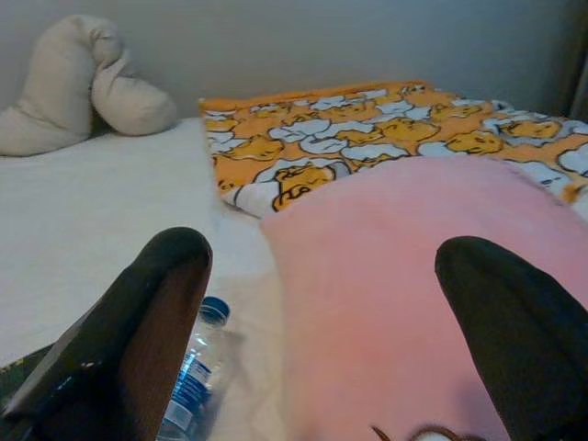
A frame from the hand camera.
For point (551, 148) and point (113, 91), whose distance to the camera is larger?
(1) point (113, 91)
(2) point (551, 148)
(1)
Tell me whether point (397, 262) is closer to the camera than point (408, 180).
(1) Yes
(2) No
(1)
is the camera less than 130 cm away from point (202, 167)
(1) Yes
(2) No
(1)
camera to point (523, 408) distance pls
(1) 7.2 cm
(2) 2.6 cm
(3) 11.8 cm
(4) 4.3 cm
(1)
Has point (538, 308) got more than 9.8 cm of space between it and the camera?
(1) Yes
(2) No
(2)
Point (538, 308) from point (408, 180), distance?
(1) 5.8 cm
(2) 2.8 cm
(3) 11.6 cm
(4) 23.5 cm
(4)
